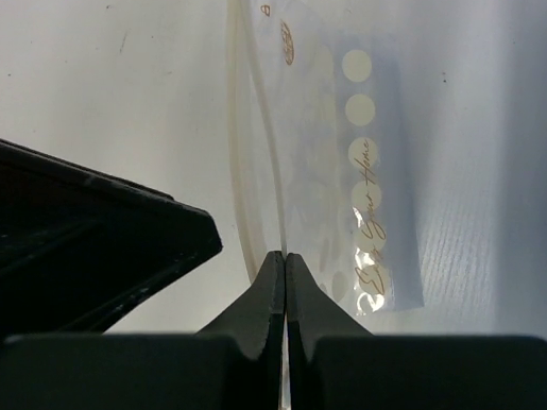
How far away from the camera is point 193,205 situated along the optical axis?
295mm

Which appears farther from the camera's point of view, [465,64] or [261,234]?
[261,234]

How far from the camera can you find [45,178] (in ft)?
0.299

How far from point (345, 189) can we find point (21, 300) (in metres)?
0.199

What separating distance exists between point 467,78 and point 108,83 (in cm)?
25.1

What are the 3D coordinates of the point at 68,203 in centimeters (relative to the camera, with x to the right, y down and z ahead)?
(-4.6, 0.0, 9.5)

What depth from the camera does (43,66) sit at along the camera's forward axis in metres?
0.337

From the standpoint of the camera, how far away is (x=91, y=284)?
10.0cm

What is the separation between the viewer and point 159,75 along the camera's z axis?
30.4 centimetres

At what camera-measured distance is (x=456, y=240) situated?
0.793ft

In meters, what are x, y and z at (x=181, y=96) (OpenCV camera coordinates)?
(-0.065, -0.077, 0.299)

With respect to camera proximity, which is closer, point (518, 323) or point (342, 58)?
point (518, 323)

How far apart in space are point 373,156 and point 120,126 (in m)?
0.187

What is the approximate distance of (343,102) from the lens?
0.263m

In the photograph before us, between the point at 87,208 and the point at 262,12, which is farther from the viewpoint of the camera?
the point at 262,12

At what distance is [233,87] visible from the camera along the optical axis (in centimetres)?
28.5

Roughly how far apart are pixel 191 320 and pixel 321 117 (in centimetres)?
16.6
